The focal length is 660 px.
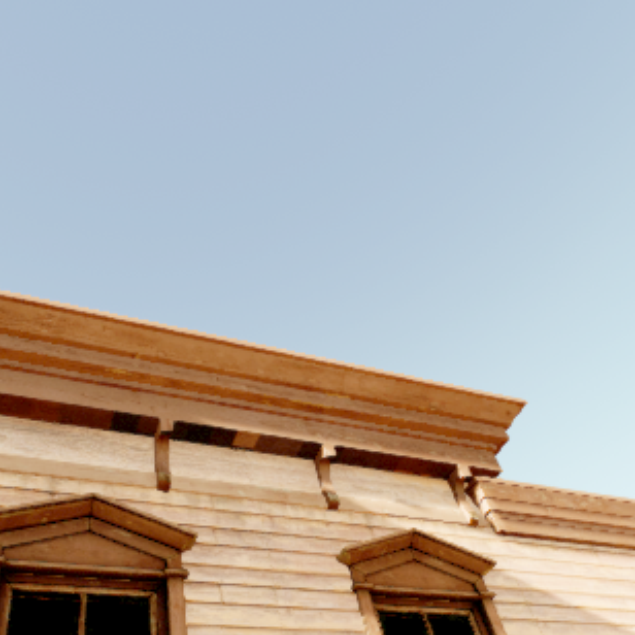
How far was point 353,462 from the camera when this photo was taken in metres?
5.74

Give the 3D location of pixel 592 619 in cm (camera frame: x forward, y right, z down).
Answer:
(538, 235, 260)

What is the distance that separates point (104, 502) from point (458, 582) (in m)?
2.87

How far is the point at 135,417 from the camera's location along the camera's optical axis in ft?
16.2

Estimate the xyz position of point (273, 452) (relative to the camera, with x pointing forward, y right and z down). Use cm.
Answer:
(546, -38, 118)

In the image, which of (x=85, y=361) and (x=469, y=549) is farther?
(x=469, y=549)

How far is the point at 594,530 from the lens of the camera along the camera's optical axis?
20.7 feet

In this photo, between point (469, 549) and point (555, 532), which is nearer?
point (469, 549)

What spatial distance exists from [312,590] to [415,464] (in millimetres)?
1834

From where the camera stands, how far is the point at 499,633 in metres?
4.80

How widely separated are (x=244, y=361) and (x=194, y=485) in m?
1.20

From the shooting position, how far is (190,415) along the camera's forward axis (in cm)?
514

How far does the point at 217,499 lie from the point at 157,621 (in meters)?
1.13

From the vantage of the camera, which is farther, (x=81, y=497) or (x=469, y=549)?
(x=469, y=549)

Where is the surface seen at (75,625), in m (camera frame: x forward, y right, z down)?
(3.76, -1.51, 1.93)

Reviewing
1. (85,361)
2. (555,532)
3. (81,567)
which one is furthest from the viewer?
(555,532)

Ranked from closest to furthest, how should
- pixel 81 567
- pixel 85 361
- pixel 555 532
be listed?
1. pixel 81 567
2. pixel 85 361
3. pixel 555 532

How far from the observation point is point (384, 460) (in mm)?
5812

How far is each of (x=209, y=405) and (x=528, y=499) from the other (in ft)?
10.4

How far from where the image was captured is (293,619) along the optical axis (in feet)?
13.8

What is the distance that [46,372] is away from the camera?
483 centimetres

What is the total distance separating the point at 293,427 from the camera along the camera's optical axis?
552 centimetres

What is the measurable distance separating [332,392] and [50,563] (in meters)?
2.86
